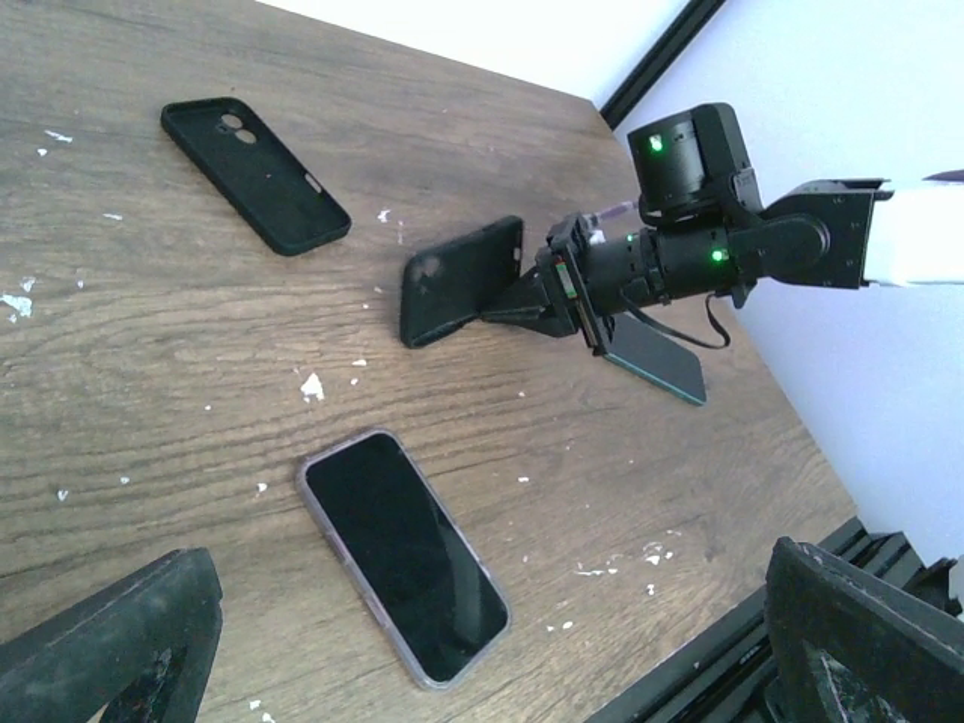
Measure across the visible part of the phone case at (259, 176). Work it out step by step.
Actual size ~ 15.7 cm
Edges: (189, 101), (322, 244)
Size in pixels = sqrt((322 - 189)**2 + (244 - 101)**2) = 195 px
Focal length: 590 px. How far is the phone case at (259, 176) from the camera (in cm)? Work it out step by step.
Distance from the camera = focal length * actual size / size in pixels = 590 * 15.7 / 195 = 47.5 cm
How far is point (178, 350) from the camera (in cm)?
35.2
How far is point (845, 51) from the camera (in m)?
0.722
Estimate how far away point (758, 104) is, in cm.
80.8
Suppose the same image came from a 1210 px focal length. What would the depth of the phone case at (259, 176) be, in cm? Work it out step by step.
Distance from the camera = focal length * actual size / size in pixels = 1210 * 15.7 / 195 = 97.4 cm
